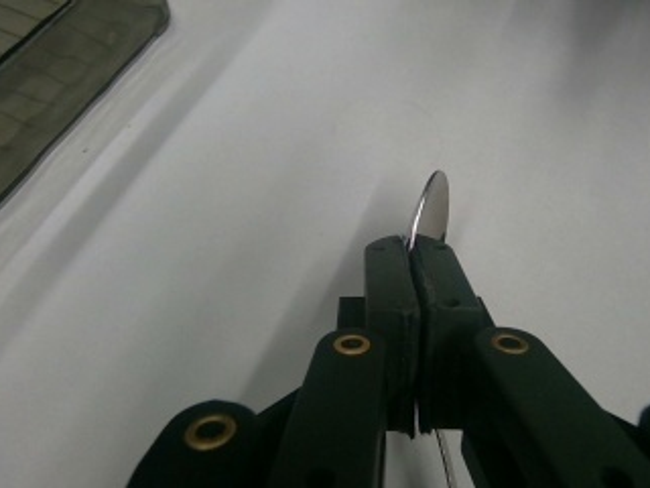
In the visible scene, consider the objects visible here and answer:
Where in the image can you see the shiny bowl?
[431, 208]

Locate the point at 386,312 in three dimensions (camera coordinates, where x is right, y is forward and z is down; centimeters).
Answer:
(1.1, 7.5, 1.2)

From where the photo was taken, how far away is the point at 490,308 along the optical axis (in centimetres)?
13.1

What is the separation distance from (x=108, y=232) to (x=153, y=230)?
0.043ft

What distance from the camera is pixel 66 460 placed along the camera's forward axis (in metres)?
0.113

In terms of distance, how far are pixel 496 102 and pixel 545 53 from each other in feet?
0.128

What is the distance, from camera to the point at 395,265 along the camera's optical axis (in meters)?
0.090

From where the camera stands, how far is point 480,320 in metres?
0.072

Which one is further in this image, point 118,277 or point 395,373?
point 118,277

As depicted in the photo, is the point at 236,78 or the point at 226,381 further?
the point at 236,78

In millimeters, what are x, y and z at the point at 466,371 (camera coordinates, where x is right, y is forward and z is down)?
(23, 68, 20)

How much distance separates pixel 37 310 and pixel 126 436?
0.044 metres

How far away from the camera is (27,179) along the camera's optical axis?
146mm

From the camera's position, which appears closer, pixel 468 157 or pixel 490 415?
pixel 490 415

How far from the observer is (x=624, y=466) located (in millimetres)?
43

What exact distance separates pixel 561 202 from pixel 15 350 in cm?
17.2

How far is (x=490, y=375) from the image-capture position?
2.32 inches

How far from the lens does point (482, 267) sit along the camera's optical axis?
0.137m
